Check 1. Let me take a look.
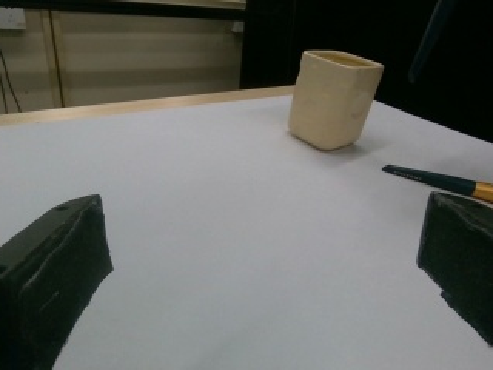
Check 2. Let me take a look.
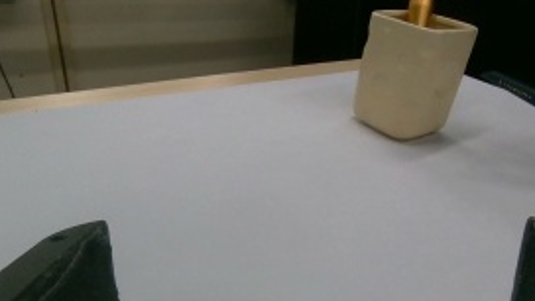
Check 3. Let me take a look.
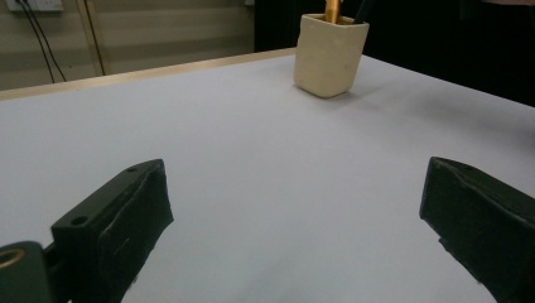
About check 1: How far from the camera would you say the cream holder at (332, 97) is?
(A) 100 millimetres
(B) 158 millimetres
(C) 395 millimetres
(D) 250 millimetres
C
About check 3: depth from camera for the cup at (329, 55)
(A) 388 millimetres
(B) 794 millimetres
A
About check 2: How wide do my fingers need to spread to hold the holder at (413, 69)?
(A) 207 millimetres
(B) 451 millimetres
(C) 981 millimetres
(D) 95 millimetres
D
